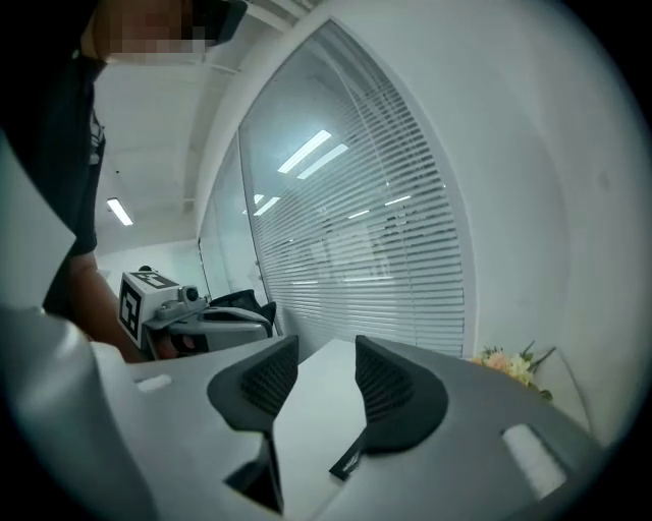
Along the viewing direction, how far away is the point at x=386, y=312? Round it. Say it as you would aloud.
Fifty centimetres.

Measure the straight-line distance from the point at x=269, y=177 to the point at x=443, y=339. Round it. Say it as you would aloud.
One hundred twelve centimetres.

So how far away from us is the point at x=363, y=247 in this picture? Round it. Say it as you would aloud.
Fifty-three centimetres.

